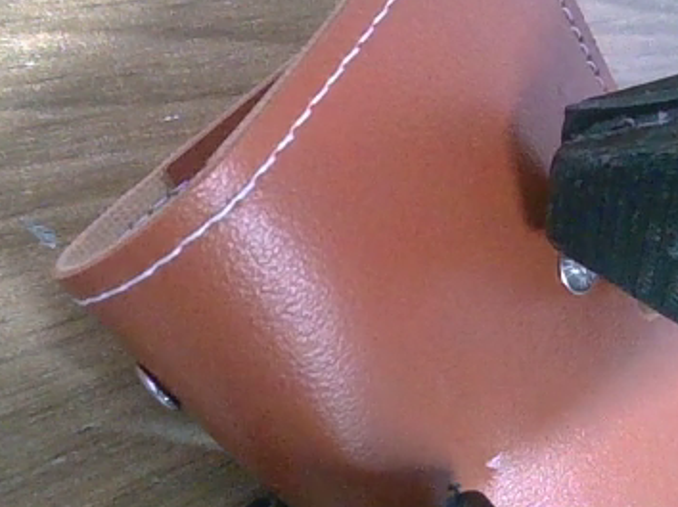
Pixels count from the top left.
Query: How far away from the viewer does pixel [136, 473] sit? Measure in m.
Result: 0.087 m
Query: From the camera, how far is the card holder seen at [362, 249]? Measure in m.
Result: 0.080 m
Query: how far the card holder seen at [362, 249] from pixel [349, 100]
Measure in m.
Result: 0.016 m
